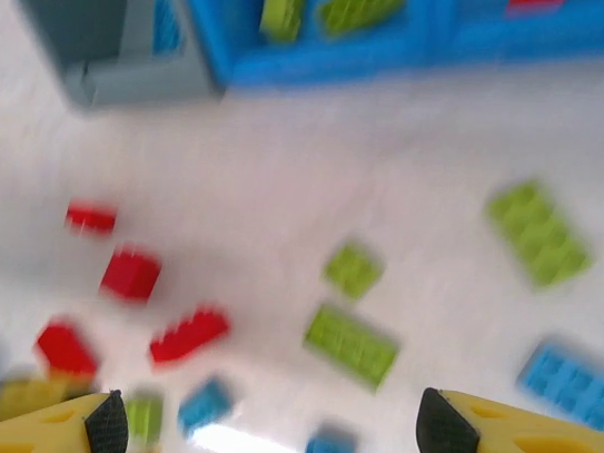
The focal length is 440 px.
the lime green brick near column 552, row 253 grasp width ... 0.035 m.
the blue bin near column 226, row 8/the lime green brick near column 552, row 253 farther from lens ... The blue bin.
the small red plastic brick near column 131, row 273 grasp width ... 0.042 m.
the lime green brick near column 552, row 253 measured length ... 0.065 m.
the blue brick near column 574, row 384 distance to camera ... 0.253 m.
